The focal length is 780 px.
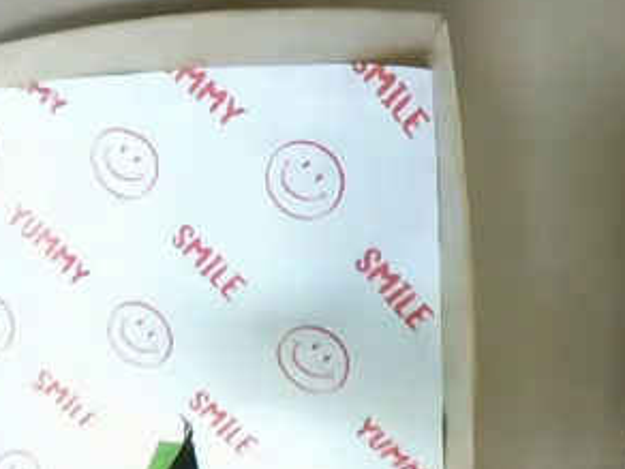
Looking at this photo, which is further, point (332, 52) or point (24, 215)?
point (24, 215)

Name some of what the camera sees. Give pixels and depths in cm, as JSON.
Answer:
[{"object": "empty lined box", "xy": [197, 320], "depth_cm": 18.7}]

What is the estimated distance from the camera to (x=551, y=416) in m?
0.170

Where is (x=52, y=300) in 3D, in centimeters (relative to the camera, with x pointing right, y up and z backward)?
(-6.9, -1.7, -19.6)

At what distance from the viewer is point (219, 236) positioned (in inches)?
7.03

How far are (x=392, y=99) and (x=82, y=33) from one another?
0.225 ft

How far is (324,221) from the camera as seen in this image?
0.170m

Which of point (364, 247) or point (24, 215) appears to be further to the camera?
point (24, 215)

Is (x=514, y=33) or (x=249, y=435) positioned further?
(x=249, y=435)

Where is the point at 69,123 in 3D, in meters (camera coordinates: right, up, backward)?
(-0.059, 0.026, -0.179)

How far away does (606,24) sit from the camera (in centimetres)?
14.2

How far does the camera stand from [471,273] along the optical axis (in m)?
0.155

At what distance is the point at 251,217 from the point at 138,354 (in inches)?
2.02

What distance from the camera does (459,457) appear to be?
0.173 metres

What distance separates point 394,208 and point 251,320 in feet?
0.150

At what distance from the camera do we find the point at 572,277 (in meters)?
0.159

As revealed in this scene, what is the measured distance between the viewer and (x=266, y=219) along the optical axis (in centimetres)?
17.4

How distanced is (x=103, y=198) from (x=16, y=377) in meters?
0.057
